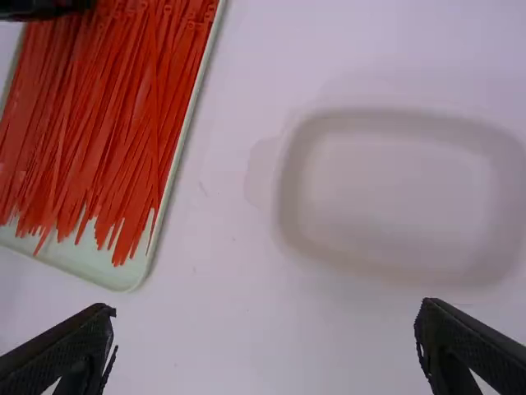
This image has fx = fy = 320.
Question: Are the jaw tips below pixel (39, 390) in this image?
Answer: No.

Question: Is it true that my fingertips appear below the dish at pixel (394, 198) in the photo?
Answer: Yes.

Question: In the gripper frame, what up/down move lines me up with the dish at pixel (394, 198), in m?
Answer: It's 0.047 meters down in the gripper's frame.

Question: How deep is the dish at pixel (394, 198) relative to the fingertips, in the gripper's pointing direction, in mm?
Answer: 182 millimeters ahead.

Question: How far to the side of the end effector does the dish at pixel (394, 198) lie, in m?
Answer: Looks like 0.112 meters to the right.

